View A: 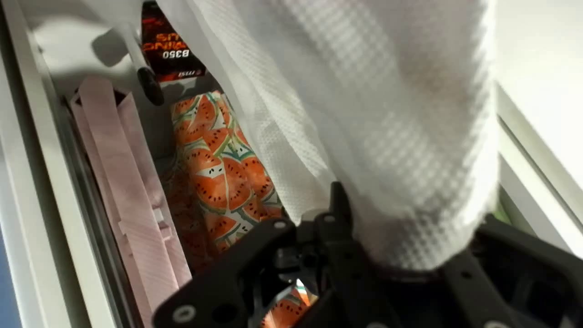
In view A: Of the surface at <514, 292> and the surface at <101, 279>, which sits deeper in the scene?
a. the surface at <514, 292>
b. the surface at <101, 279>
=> b
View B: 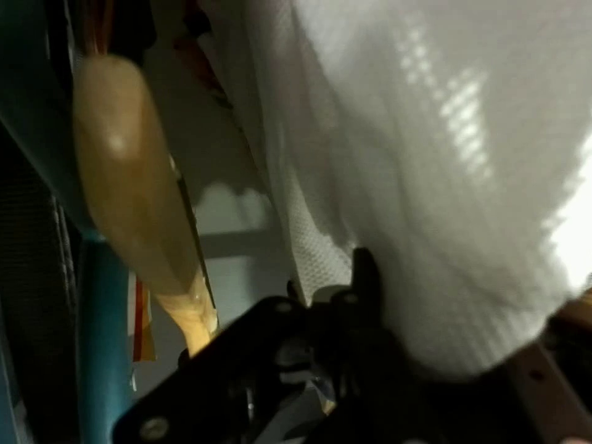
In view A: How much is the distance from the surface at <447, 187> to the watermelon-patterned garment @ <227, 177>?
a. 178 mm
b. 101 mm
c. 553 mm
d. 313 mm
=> c
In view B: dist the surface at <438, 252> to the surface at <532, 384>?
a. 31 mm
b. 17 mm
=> a
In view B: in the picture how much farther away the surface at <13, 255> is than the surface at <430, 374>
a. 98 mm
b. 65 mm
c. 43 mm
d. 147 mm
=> d
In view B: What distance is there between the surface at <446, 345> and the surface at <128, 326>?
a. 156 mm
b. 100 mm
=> a
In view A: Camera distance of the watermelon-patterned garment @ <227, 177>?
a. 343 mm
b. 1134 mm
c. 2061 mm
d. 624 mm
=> d
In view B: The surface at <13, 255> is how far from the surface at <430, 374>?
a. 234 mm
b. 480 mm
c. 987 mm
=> a
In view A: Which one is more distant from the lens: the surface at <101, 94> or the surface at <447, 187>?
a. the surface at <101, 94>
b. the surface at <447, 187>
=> a
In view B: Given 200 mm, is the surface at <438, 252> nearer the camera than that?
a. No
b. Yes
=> b
